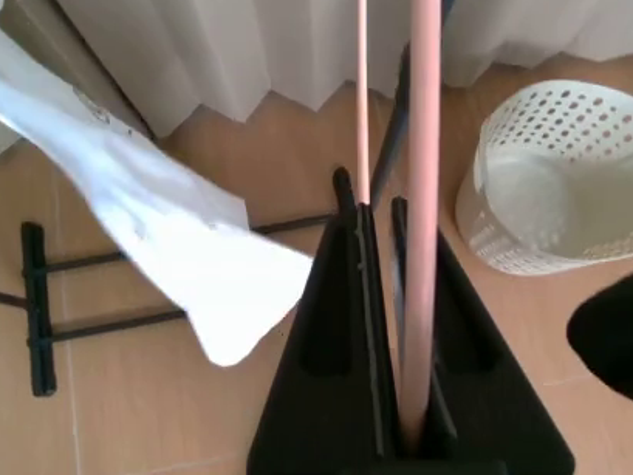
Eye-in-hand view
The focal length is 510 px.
(1) Tell me whether the spot at (499, 119) is closer to the camera than the spot at (537, 234).
Solution: yes
(2) Give the depth of the spot at (615, 25) relative to the camera. Answer in metres. Digits only.
Solution: 1.21
(3) Can you tell me whether the spot at (550, 160) or the spot at (243, 36) is closer to the camera?
Solution: spot at (243, 36)
(4) The spot at (550, 160) to the spot at (508, 319), how far in metres? Digits only.
Solution: 0.41
